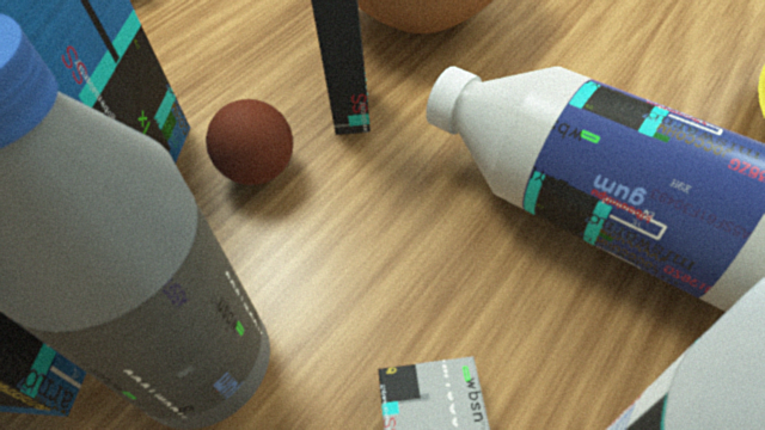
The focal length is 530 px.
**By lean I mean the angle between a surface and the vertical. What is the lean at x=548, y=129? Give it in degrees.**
53

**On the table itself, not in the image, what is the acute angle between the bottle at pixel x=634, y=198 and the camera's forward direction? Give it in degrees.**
48

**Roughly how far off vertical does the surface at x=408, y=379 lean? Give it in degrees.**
90

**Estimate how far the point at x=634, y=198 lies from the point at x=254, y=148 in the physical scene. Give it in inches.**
6.4

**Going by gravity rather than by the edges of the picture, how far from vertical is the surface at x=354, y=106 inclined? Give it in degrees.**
0

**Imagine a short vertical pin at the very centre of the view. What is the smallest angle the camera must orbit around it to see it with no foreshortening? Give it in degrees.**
53

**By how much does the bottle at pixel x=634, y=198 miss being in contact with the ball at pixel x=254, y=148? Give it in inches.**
2.7

